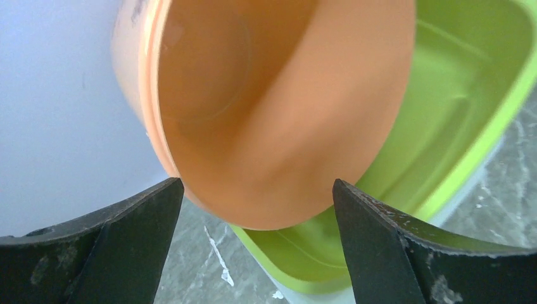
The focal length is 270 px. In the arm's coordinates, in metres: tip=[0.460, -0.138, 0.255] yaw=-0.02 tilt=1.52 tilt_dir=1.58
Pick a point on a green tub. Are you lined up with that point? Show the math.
Green tub: at (474, 64)
Where the gripper would land, going straight down: (321, 258)
Error right in the picture: about 0.160 m
Error up in the picture: about 0.118 m
Picture right, in the arm's axes = (cos(yaw), sin(yaw)) = (cos(-0.02), sin(-0.02)) = (1.000, -0.020)
Picture up, in the arm's axes = (-sin(yaw), cos(yaw)) = (0.020, 1.000)
Move = error right * picture right + error up * picture up = 0.160 * (1.000, -0.020) + 0.118 * (0.020, 1.000) = (0.162, 0.115) m
Target = tip + move = (0.460, -0.138) + (0.162, 0.115) = (0.622, -0.023) m
Distance to move = sqrt(0.162^2 + 0.115^2) = 0.199 m
Lined up (within 0.02 m)? 0.199 >= 0.02, so no
